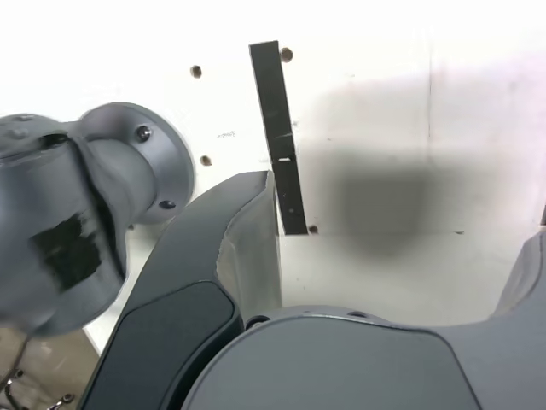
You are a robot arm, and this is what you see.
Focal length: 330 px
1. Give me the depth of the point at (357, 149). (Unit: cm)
~23.8 cm
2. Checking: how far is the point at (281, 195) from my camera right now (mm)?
~268 mm
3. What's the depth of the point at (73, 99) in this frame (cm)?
~26.3 cm
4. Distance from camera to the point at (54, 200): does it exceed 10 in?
No
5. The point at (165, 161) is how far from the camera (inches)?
~10.1 in
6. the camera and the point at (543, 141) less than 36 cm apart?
Yes
